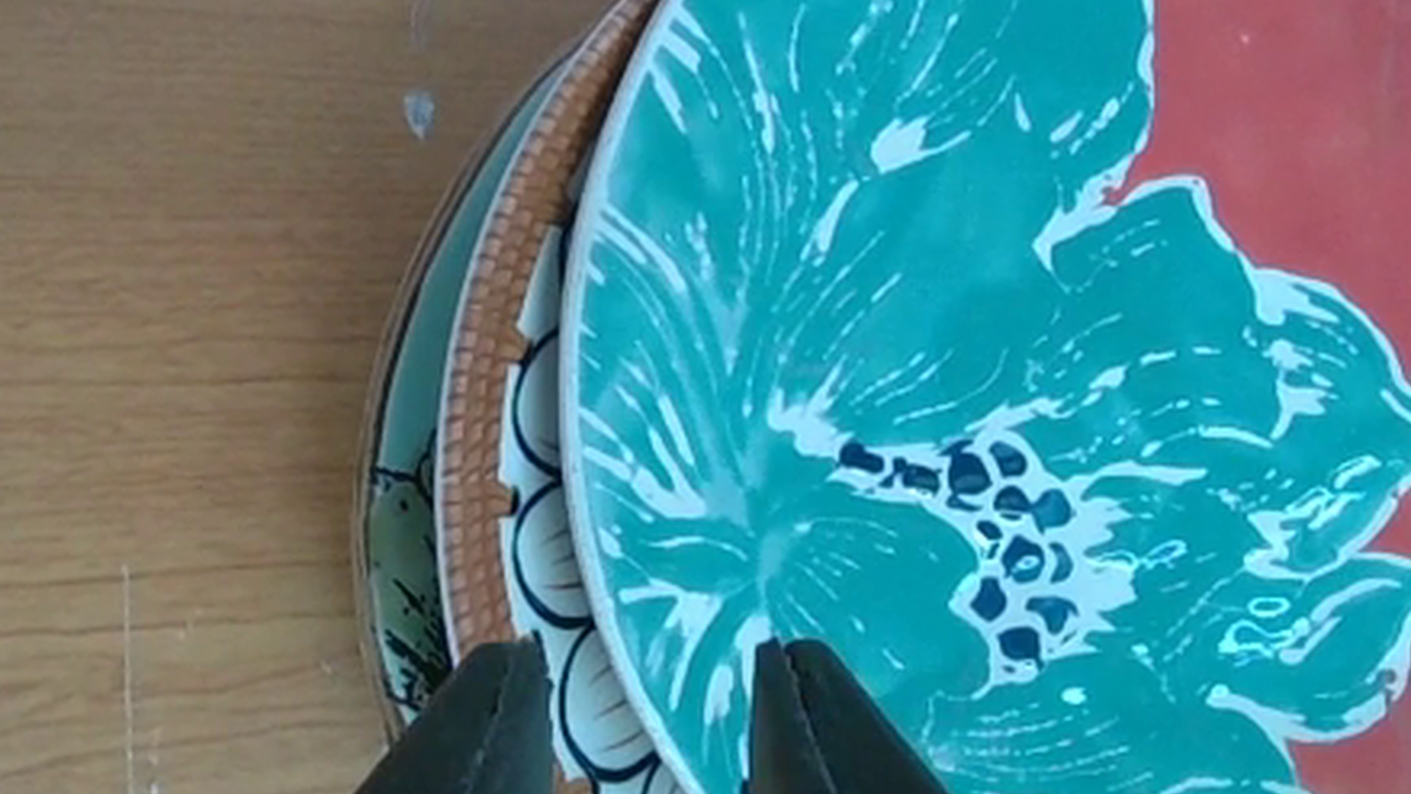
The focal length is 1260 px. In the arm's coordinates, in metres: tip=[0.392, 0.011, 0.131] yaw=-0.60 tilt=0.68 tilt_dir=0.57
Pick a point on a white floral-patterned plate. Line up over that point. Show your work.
White floral-patterned plate: pixel (544, 419)
Going straight down, the gripper lands at: (475, 626)
Gap right in the image ≈ 0.010 m
Gap up in the image ≈ 0.028 m
Image right, in the arm's axes = (cos(yaw), sin(yaw)) = (cos(-0.60), sin(-0.60)) = (0.825, -0.565)
Image up, in the arm's axes = (-sin(yaw), cos(yaw)) = (0.565, 0.825)
Move = gap right × image right + gap up × image up = 0.010 × (0.825, -0.565) + 0.028 × (0.565, 0.825) = (0.024, 0.017) m
Goal = tip + move = (0.392, 0.011) + (0.024, 0.017) = (0.416, 0.028) m
Distance to move = √(0.024² + 0.017²) = 0.029 m
Lined up to begin with (within 0.02 m)? 0.029 ≥ 0.02, so no
